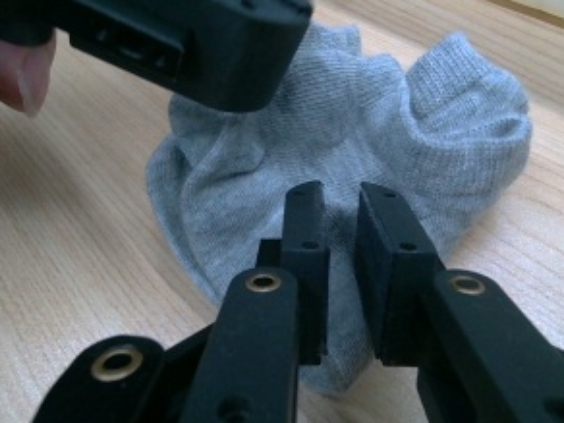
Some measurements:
How far away from the viewer does the surface at 406,0 sit? Measure in cm. Round it. Return JSON.
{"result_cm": 18}
between the surface at 503,141 and the surface at 410,20 which is further from camera
Return JSON.
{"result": "surface at 410,20"}
Please determine how far apart the surface at 464,165 and the surface at 410,20 are. Measure in cm. Round it. Return JSON.
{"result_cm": 11}
What's the depth to the surface at 464,165? Measure in cm. Round it. Return JSON.
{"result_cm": 9}
distance camera the surface at 350,271
Measure in cm. Round it. Return JSON.
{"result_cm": 9}
Measure how far the surface at 350,271 and the surface at 406,0 are from each other. Measure in cm. Round it. Return JSON.
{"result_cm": 14}
how far away is the surface at 503,141 from the surface at 190,112
Measure in cm. Round it. Return JSON.
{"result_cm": 7}
